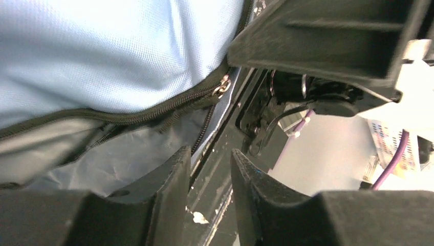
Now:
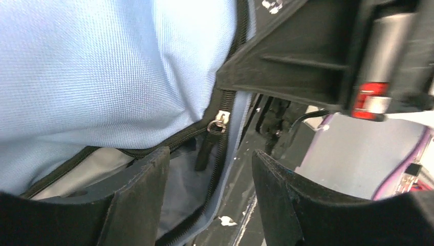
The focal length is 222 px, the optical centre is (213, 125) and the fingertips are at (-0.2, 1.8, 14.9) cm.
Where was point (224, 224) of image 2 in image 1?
[196, 221]
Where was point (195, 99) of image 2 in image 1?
[201, 60]
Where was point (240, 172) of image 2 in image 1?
[217, 166]
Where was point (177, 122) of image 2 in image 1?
[177, 82]
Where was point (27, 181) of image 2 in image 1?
out of view
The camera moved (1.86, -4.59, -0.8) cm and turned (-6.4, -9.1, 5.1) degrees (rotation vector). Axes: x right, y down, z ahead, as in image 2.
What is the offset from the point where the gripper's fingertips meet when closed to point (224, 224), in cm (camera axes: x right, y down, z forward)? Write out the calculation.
Match in image 1: (196, 221)
Lens distortion: small
With the camera's turn undone = (196, 221) rotated by (6.4, 9.1, -5.1) degrees = (239, 193)
Parallax in y = 193 - 224 = -31 px
Pixels from centre = 193 - 125 = 68 px
Depth = (focal length × move down - pixels from centre × move ahead) / parallax = (222 × (-4.59) - 68 × (-0.8)) / (-31) = (-1018.98 - (-54.4)) / (-31) = -964.58 / (-31) = 31.1 cm
Right of the camera ≈ 1.7 cm
Down from the camera ≈ 14.1 cm
From the fingertips = (right, down, depth) - fingertips = (1.7, 14.1, 31.1) - (-0.2, 1.8, 14.9) = (1.9, 12.3, 16.2) cm
Between the fingers? no
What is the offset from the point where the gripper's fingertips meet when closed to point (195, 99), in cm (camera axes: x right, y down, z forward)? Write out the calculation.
Match in image 1: (201, 60)
Lens distortion: small
With the camera's turn undone = (201, 60) rotated by (6.4, 9.1, -5.1) degrees = (229, 32)
Parallax in y = 32 - 99 = -67 px
Pixels from centre = 32 - 125 = -93 px
Depth = (focal length × move down - pixels from centre × move ahead) / parallax = (222 × (-4.59) - (-93) × (-0.8)) / (-67) = (-1018.98 - 74.4) / (-67) = -1093.38 / (-67) = 16.3 cm
Right of the camera = (x - centre x) × depth / focal length = (195 - 213) × 16.3 / 222 = -1.3 cm
Down from the camera = (y - centre y) × depth / focal length = (99 - 125) × 16.3 / 222 = -1.9 cm
From the fingertips = (right, down, depth) - fingertips = (-1.3, -1.9, 16.3) - (-0.2, 1.8, 14.9) = (-1.1, -3.7, 1.4) cm
Between the fingers? no
